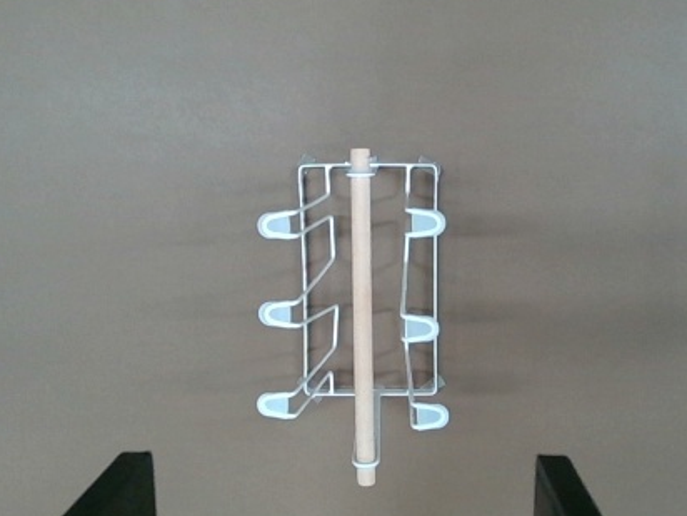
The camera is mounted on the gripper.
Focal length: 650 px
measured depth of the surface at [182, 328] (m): 0.661
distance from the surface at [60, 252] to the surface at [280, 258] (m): 0.219
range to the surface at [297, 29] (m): 0.606
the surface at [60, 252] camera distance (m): 0.657
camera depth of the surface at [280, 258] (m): 0.642
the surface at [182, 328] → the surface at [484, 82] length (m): 0.381
